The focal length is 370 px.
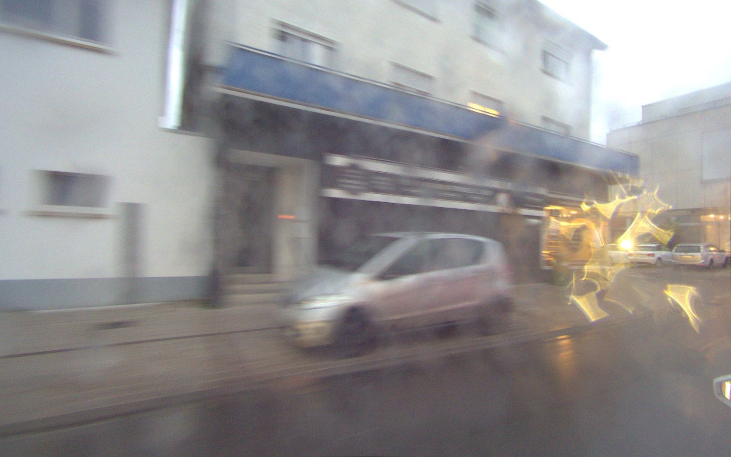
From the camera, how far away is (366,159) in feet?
28.8

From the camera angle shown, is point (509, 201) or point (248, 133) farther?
point (509, 201)

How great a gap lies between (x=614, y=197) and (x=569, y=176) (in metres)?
27.0

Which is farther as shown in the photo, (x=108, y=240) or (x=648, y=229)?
(x=648, y=229)

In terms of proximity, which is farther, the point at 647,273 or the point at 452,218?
the point at 647,273

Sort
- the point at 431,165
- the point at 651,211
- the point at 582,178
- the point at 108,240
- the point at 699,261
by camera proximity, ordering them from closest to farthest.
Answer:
the point at 108,240
the point at 431,165
the point at 582,178
the point at 699,261
the point at 651,211

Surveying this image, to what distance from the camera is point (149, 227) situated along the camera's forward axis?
7.58 m

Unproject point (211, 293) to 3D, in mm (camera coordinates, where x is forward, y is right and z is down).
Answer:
(7195, -3012, 1146)

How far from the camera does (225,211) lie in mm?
7349

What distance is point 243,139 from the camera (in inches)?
293

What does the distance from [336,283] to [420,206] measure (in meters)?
5.30

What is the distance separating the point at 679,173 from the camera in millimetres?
30733

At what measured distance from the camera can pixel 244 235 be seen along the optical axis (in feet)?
28.9

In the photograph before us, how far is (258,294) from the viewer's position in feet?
26.8

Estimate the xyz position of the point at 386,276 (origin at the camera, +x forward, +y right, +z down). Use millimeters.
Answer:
(5117, 251, 592)

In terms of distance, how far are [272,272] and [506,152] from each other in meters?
7.48

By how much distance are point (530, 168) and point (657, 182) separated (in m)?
28.0

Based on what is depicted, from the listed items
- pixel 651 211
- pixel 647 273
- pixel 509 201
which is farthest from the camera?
pixel 651 211

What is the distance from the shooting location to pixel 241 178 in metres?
8.74

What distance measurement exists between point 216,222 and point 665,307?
9822 mm

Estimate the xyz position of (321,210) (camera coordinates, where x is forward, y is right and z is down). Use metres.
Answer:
(8.33, -1.05, -0.45)

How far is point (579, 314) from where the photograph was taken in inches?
296

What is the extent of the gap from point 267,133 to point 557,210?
1002 centimetres
